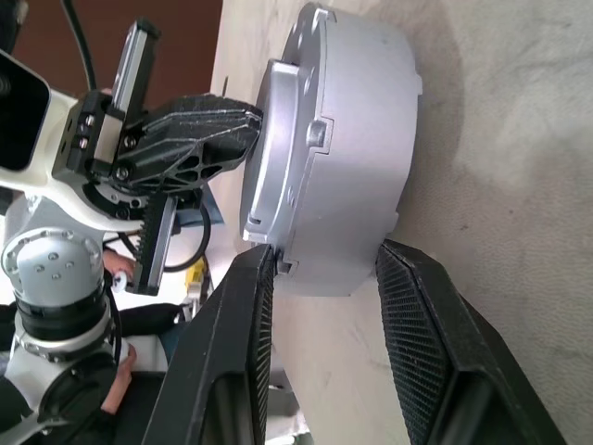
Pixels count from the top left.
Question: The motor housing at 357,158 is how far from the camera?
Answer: 0.081 meters

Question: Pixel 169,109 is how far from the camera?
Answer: 0.127 meters

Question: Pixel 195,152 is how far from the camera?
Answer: 0.120 meters

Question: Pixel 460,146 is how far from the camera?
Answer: 0.091 meters

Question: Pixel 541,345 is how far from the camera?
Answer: 0.071 meters

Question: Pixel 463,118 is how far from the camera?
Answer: 0.091 meters

